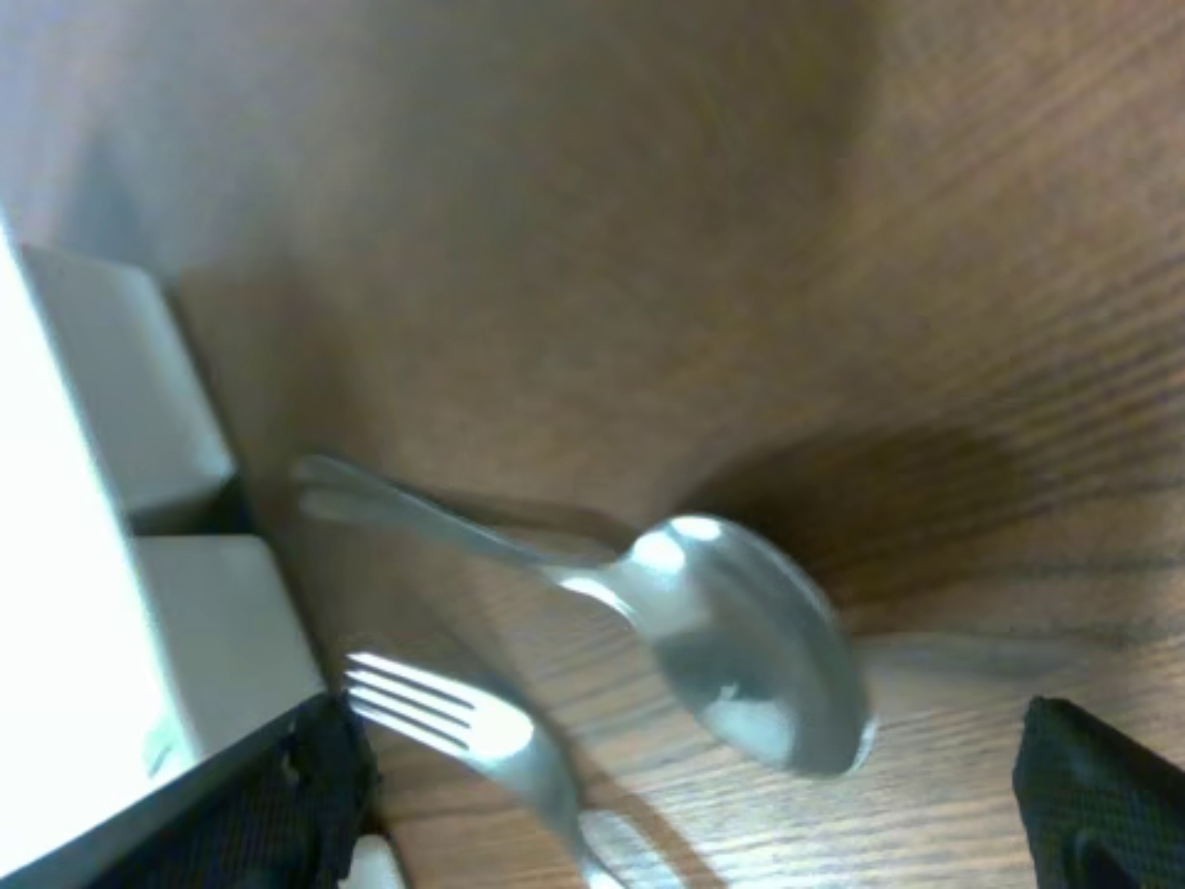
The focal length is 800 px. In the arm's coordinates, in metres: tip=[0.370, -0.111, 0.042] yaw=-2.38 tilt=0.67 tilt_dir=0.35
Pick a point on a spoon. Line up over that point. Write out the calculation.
Spoon: at (724, 606)
Going straight down, the gripper lands at: (863, 607)
Offset right in the picture ≈ -0.019 m
Offset up in the picture ≈ 0.000 m
Picture right, in the arm's axes = (cos(yaw), sin(yaw)) = (cos(-2.38), sin(-2.38)) = (-0.724, -0.690)
Picture up, in the arm's axes = (-sin(yaw), cos(yaw)) = (0.690, -0.724)
Move = offset right × picture right + offset up × picture up = -0.019 × (-0.724, -0.690) + 0.000 × (0.690, -0.724) = (0.014, 0.013) m
New position = tip + move = (0.370, -0.111) + (0.014, 0.013) = (0.384, -0.098) m
Distance to move = √(0.014² + 0.013²) = 0.019 m
Lined up to begin with (within 0.02 m)? 0.019 < 0.02, so yes
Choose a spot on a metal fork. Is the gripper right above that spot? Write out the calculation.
Metal fork: at (433, 707)
Going straight down, the gripper lands at: (863, 607)
Offset right in the picture ≈ -0.115 m
Offset up in the picture ≈ -0.053 m
Picture right, in the arm's axes = (cos(yaw), sin(yaw)) = (cos(-2.38), sin(-2.38)) = (-0.724, -0.690)
Picture up, in the arm's axes = (-sin(yaw), cos(yaw)) = (0.690, -0.724)
Move = offset right × picture right + offset up × picture up = -0.115 × (-0.724, -0.690) + (-0.053) × (0.690, -0.724) = (0.047, 0.118) m
New position = tip + move = (0.370, -0.111) + (0.047, 0.118) = (0.417, 0.007) m
Distance to move = √(0.047² + 0.118²) = 0.127 m
Lined up (within 0.02 m)? 0.127 ≥ 0.02, so no
